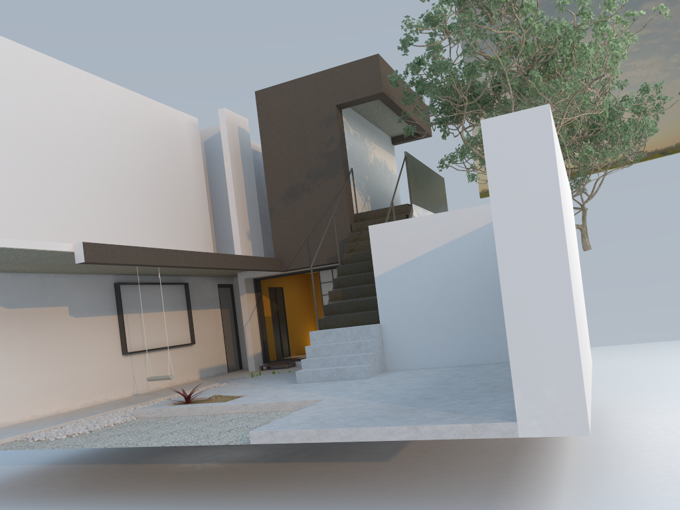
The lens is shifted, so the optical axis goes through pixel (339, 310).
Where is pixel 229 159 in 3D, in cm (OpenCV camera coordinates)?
(-242, -329, 1281)

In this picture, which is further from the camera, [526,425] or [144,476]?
[144,476]

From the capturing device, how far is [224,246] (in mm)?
13922

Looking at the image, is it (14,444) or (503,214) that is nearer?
(503,214)

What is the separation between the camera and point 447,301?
8.55m

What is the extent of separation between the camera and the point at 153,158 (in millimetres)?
11728

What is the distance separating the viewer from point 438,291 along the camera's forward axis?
8.59 m

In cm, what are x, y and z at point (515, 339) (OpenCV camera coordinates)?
(129, 21, 429)

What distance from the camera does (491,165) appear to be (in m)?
4.32

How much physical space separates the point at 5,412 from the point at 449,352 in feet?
20.9

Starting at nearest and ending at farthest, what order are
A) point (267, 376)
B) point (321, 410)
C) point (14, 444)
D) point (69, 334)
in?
point (321, 410), point (14, 444), point (69, 334), point (267, 376)

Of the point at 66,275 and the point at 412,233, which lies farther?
the point at 66,275

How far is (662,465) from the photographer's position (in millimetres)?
5299

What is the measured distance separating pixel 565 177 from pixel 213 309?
8800 mm

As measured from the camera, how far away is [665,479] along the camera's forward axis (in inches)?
194

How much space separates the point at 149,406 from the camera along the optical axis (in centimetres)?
805

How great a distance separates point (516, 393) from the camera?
4.31m

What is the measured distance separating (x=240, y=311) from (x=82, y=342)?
462cm

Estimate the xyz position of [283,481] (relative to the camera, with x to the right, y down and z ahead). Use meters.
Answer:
(-0.60, 1.83, 6.25)

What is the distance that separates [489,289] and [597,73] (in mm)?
4769

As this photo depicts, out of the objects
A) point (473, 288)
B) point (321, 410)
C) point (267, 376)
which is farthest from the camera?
point (267, 376)

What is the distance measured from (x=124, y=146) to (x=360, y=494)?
846cm

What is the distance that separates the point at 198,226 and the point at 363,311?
203 inches
